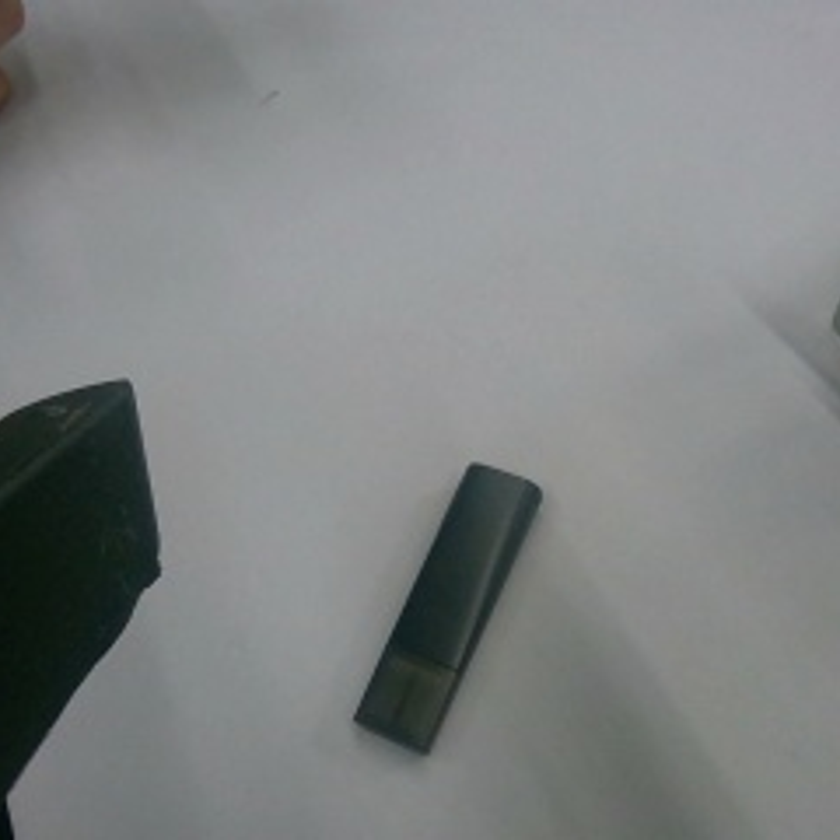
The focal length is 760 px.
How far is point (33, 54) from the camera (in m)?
0.30
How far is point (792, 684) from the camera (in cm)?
15.1
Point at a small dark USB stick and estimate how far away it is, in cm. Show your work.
Location: (453, 607)
Opposite edges: (389, 740), (508, 475)
Size in the image = √((508 − 389)² + (740 − 475)²) = 290 px
True size ≈ 6.0 cm
Distance from the camera = focal length × true size ÷ size in the image = 760 × 6.0 ÷ 290 = 15.7 cm
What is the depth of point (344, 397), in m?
0.20
